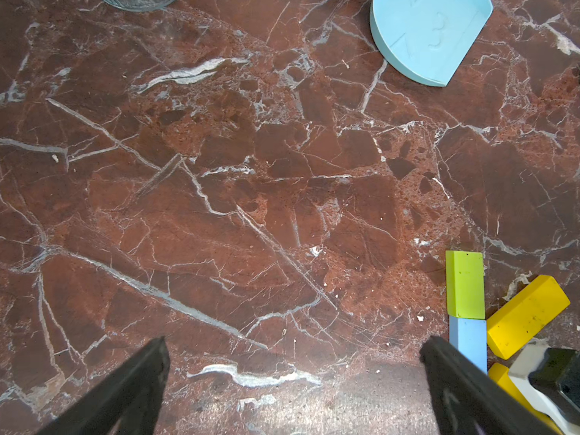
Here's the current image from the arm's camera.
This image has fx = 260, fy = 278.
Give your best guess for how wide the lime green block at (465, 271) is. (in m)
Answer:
Close to 0.034 m.
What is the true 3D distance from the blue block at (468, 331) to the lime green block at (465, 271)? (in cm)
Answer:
The distance is about 5.3 cm.
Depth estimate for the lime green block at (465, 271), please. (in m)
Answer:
Looks like 0.254 m.
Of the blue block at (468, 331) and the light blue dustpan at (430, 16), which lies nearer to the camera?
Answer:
Pretty sure it's the blue block.
